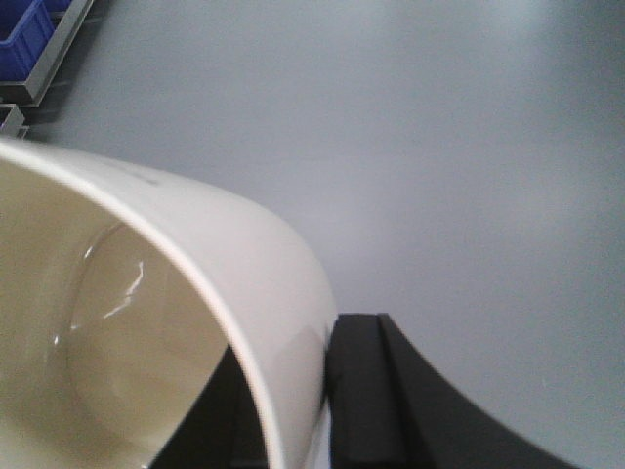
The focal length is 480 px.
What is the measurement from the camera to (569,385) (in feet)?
3.365

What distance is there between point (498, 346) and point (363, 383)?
3.916ft

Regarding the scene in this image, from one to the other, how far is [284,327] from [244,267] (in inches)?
0.55

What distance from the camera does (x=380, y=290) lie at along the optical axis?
45.44 inches

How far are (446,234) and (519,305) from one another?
257mm

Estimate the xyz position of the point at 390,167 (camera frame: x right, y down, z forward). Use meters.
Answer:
(0.248, -0.162, 1.530)

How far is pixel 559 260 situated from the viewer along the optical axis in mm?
1299

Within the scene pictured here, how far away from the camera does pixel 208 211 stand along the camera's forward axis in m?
0.105

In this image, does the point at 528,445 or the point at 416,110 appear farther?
the point at 416,110

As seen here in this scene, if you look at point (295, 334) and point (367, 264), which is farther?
point (367, 264)

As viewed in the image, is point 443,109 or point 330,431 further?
point 443,109

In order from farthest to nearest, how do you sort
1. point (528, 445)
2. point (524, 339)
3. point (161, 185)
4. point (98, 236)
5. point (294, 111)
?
point (294, 111) → point (524, 339) → point (98, 236) → point (161, 185) → point (528, 445)

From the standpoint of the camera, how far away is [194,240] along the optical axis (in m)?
0.085

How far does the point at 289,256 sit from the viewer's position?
0.119 meters

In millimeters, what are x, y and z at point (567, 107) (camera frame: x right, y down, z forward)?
(812, -351, 1546)

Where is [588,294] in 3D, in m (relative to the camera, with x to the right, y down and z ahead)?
(0.696, 0.192, 1.227)

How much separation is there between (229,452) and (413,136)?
159.4 centimetres

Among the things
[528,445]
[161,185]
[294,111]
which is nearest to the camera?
[528,445]

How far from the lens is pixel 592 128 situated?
1483 mm

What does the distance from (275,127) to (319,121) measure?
5.86 inches

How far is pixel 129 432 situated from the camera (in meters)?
0.161

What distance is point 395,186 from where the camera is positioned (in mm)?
1477

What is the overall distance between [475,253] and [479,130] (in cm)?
47.2
